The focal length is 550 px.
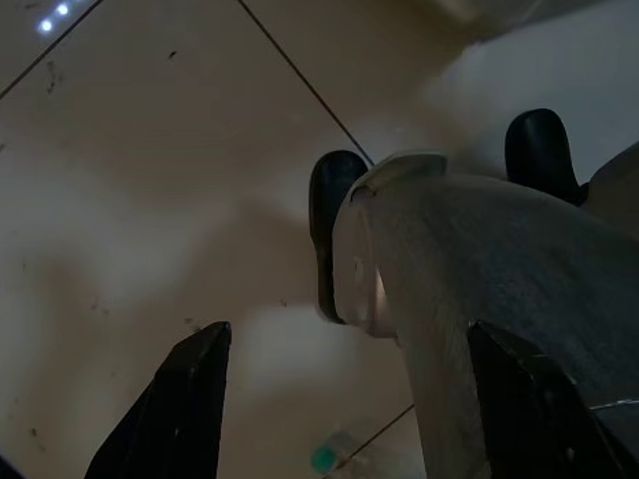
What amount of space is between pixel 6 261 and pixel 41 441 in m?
0.21

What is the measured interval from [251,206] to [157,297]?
146mm

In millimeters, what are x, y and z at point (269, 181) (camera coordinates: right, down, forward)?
(-54, -61, 596)

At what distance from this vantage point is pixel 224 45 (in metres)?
0.57

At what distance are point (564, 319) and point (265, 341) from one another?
512 mm

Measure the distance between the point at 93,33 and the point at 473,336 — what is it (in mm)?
566

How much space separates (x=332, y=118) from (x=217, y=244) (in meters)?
0.18

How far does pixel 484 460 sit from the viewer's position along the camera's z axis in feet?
0.34

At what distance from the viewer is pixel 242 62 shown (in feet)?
1.89

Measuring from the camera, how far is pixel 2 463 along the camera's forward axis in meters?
0.61

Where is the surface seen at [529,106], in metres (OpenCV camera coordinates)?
(0.227, -0.143, 0.604)

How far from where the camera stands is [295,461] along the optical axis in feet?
2.11

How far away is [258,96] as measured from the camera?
1.910 feet

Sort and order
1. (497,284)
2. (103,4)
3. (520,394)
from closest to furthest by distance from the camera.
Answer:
(520,394) < (497,284) < (103,4)

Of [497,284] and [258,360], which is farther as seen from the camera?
[258,360]

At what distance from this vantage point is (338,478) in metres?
0.64

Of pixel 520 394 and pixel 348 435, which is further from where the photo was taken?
pixel 348 435

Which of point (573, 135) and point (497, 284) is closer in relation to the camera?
point (497, 284)

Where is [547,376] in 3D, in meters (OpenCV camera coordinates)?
(0.036, 0.022, 0.087)

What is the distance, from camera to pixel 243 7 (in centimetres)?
56.8

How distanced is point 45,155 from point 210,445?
1.852 feet

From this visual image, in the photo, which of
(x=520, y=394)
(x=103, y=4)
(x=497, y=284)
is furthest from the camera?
(x=103, y=4)

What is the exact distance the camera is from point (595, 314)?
0.431ft
